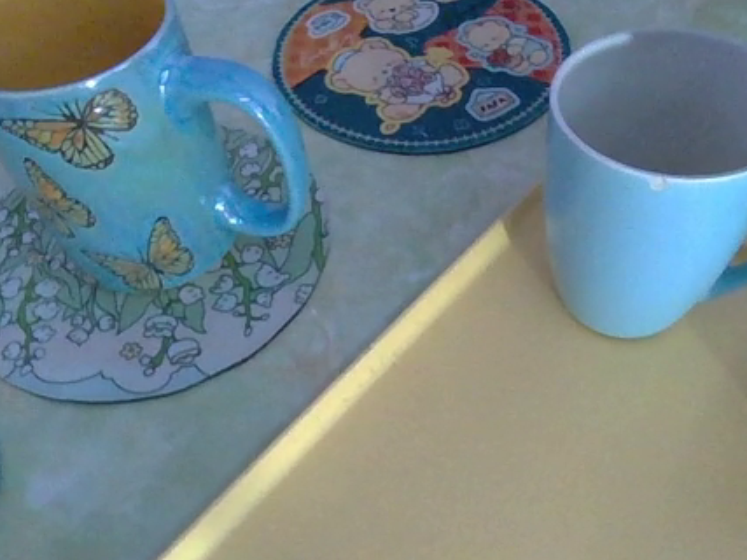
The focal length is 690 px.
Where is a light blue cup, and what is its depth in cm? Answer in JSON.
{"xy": [667, 193], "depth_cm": 22.3}
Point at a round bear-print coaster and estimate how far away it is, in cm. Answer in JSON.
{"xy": [422, 56], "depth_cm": 41.9}
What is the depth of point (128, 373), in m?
0.302
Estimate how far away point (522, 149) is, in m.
0.377
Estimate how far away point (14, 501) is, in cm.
27.3
